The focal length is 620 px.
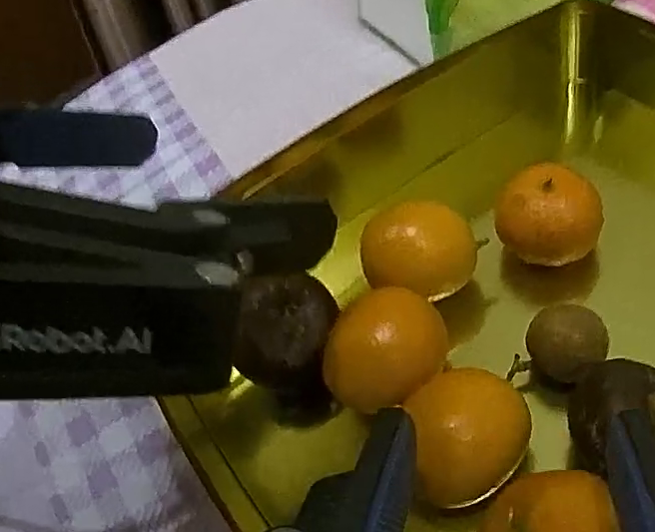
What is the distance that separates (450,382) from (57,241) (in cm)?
11.1

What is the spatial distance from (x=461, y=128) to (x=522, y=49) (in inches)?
1.77

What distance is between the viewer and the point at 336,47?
35.9 cm

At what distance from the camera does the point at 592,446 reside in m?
0.140

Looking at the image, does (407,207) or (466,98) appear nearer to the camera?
(407,207)

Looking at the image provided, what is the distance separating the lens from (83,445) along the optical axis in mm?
226

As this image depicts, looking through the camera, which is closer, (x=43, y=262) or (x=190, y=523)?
(x=43, y=262)

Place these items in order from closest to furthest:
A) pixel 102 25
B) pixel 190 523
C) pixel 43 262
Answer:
pixel 43 262 < pixel 190 523 < pixel 102 25

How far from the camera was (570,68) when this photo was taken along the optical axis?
268 millimetres

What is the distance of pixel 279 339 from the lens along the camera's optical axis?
0.197 metres

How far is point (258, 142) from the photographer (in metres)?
0.311

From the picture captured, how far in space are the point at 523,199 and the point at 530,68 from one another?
0.302ft

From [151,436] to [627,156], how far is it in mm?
223

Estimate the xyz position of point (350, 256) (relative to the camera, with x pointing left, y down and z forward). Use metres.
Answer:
(-0.009, -0.004, 0.242)

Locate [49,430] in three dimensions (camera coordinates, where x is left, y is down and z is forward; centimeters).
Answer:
(12.1, 6.6, 23.5)

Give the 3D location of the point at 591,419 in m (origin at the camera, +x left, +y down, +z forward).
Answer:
(-0.066, 0.040, 0.143)

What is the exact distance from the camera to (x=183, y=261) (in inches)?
3.74

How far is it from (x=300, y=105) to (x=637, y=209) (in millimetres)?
183

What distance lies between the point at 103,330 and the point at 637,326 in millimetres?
168

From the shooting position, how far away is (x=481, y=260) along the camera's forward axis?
0.732 feet

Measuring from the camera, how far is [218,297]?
91mm

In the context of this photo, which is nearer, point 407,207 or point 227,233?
point 227,233

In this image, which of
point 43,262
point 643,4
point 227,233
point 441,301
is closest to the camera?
point 43,262
